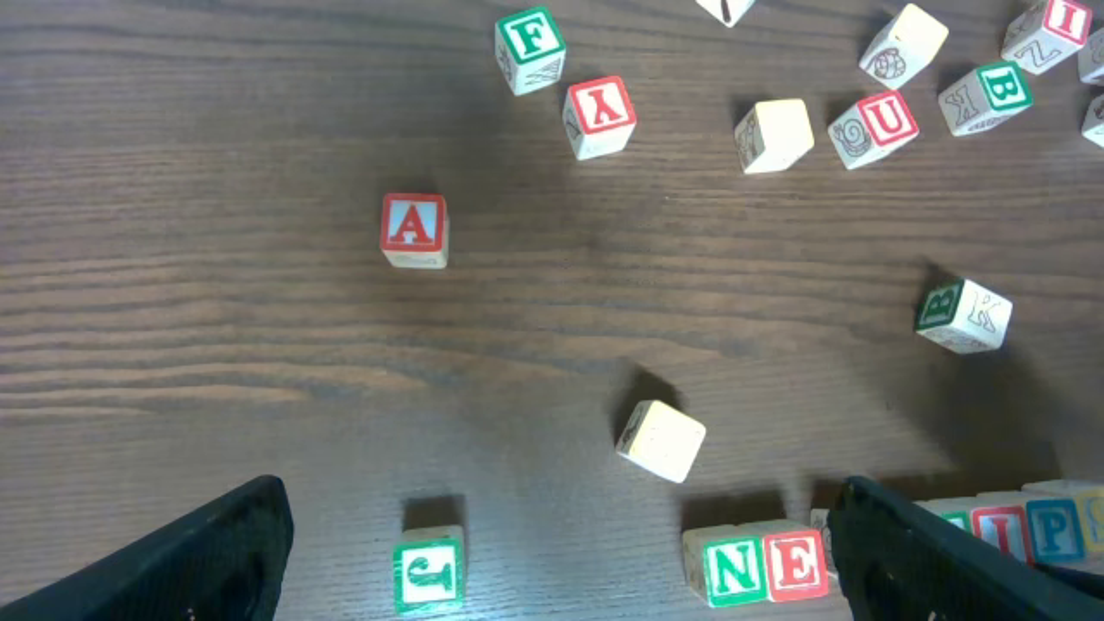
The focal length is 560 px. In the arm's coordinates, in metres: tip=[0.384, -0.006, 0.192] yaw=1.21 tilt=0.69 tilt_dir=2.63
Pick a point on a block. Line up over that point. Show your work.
Block: at (664, 433)
Going straight down, the gripper lands at: (503, 461)
Offset right in the image ~ 0.076 m
Offset up in the image ~ 0.015 m
Image right, in the arm's axes = (cos(yaw), sin(yaw)) = (cos(1.21), sin(1.21)) = (0.353, 0.936)
Image up, in the arm's axes = (-sin(yaw), cos(yaw)) = (-0.936, 0.353)
Move = offset right * image right + offset up * image up = 0.076 * (0.353, 0.936) + 0.015 * (-0.936, 0.353) = (0.013, 0.076) m
New position = tip + move = (0.384, -0.006) + (0.013, 0.076) = (0.397, 0.070) m
Distance to move = sqrt(0.013**2 + 0.076**2) = 0.077 m
Lined up before the move (within 0.02 m)? 0.077 >= 0.02, so no
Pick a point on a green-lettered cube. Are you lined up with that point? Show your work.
Green-lettered cube: at (426, 563)
Going straight down, the gripper lands at: (503, 461)
Offset right in the image ~ -0.034 m
Offset up in the image ~ -0.044 m
Image right, in the arm's axes = (cos(yaw), sin(yaw)) = (cos(1.21), sin(1.21)) = (0.353, 0.936)
Image up, in the arm's axes = (-sin(yaw), cos(yaw)) = (-0.936, 0.353)
Move = offset right * image right + offset up * image up = -0.034 * (0.353, 0.936) + (-0.044) * (-0.936, 0.353) = (0.029, -0.047) m
New position = tip + move = (0.384, -0.006) + (0.029, -0.047) = (0.413, -0.053) m
Distance to move = sqrt(0.029**2 + (-0.047)**2) = 0.055 m
Lined up (within 0.02 m)? 0.055 >= 0.02, so no
